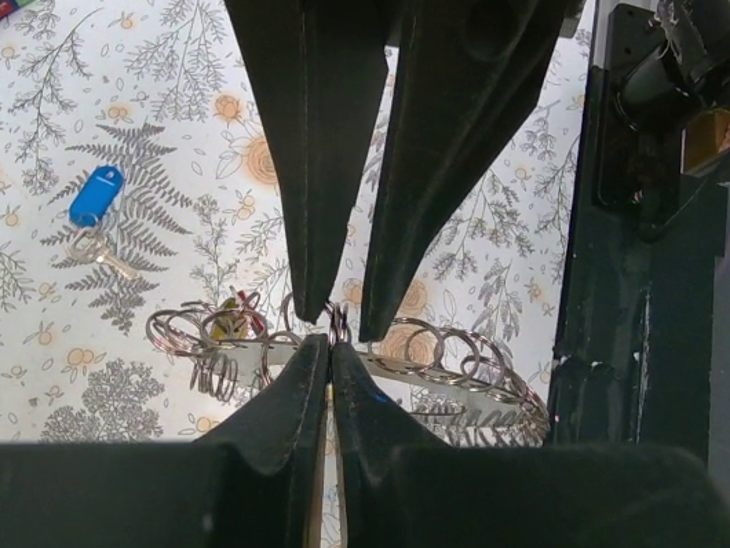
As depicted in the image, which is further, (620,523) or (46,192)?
(46,192)

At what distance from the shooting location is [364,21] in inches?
4.41

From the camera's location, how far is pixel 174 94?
40.6 cm

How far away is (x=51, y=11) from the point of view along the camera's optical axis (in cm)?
40.7

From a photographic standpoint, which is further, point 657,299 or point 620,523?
point 657,299

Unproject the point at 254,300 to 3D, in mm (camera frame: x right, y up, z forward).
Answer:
(-78, -19, 375)

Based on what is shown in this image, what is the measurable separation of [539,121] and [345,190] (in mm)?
372

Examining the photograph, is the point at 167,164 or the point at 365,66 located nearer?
the point at 365,66

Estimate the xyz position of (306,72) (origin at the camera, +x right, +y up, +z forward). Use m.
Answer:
(-0.011, 0.037, 0.099)

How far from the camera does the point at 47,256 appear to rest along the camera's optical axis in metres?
0.358

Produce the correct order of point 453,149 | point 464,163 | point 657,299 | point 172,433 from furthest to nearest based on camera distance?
point 657,299 → point 172,433 → point 464,163 → point 453,149

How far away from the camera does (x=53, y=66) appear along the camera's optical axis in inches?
15.54

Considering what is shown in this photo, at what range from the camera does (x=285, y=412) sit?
9.0cm

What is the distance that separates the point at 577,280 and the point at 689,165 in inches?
5.97

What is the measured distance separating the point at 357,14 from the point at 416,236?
46 mm

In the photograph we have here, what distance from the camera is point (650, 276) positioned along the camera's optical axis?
0.434 meters

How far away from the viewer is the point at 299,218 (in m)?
0.119

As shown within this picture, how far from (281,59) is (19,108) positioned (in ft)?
1.243

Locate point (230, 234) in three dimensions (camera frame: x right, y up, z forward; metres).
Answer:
(-0.097, 0.028, 0.384)

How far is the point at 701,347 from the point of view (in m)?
0.423

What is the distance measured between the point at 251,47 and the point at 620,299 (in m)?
0.395

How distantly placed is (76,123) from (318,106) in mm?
357

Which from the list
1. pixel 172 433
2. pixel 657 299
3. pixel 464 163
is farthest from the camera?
pixel 657 299
